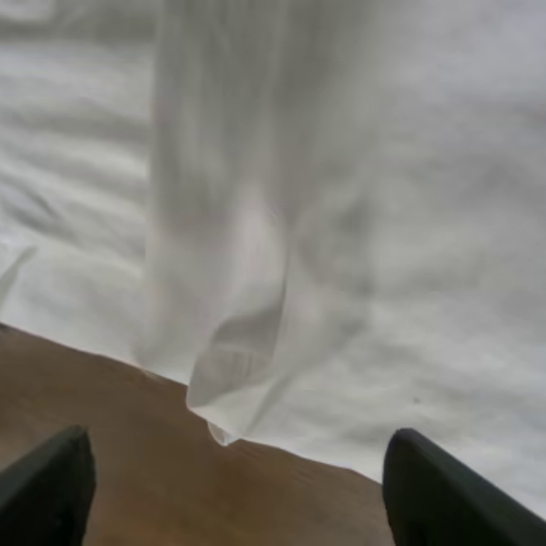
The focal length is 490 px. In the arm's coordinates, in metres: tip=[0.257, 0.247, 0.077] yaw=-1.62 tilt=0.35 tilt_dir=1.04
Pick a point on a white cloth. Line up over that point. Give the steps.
White cloth: at (433, 226)
Where the gripper would land: (315, 308)
Offset right in the picture ≈ 0.035 m
Offset up in the picture ≈ 0.032 m
Picture right, in the arm's axes = (cos(yaw), sin(yaw)) = (cos(-1.62), sin(-1.62)) = (-0.049, -0.999)
Picture up, in the arm's axes = (-sin(yaw), cos(yaw)) = (0.999, -0.049)
Move = offset right × picture right + offset up × picture up = 0.035 × (-0.049, -0.999) + 0.032 × (0.999, -0.049) = (0.030, -0.037) m
New position = tip + move = (0.257, 0.247) + (0.030, -0.037) = (0.287, 0.210) m
Distance to move = √(0.030² + (-0.037)²) = 0.048 m
Lined up before moving (within 0.02 m)? 0.048 ≥ 0.02, so no
